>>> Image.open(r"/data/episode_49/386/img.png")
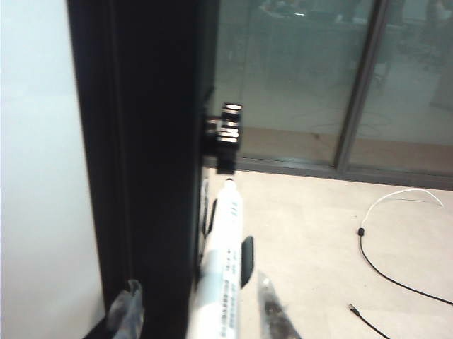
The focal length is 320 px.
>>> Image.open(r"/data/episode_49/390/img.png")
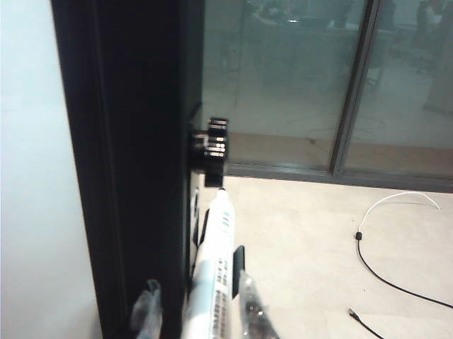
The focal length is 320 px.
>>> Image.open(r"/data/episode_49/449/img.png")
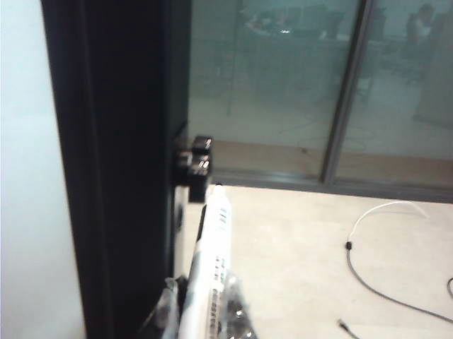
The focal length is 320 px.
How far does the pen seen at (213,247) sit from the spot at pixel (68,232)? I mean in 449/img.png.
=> 5 cm
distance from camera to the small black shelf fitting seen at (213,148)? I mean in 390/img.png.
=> 10 cm
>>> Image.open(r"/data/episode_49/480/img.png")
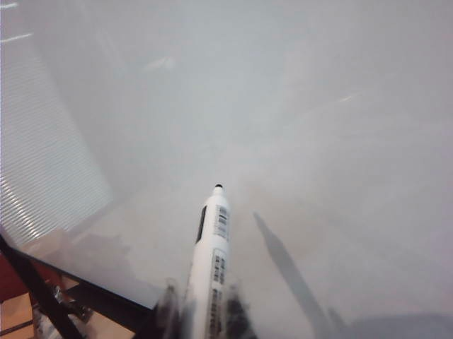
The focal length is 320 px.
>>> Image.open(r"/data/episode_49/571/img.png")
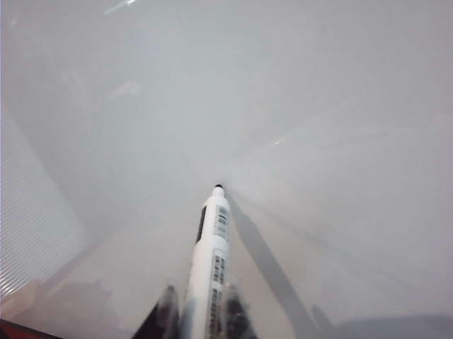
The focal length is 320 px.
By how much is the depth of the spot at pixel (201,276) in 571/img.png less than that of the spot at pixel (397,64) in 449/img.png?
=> 150 cm
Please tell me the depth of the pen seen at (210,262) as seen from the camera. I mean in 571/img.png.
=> 12 cm
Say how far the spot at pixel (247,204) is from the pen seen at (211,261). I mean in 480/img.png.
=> 12 cm
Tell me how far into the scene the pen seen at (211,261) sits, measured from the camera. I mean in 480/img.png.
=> 12 cm
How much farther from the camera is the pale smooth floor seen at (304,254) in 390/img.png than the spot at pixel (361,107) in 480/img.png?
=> 121 cm
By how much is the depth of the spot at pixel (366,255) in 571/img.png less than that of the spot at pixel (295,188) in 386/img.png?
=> 164 cm
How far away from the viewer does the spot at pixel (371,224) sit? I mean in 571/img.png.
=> 16 cm
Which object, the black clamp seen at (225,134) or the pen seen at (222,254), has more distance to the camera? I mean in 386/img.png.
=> the pen
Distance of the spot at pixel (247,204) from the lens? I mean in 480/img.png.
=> 24 cm
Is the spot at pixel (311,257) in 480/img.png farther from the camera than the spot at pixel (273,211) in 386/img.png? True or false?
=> false
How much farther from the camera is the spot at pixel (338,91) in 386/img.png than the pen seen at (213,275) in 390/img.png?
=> 159 cm
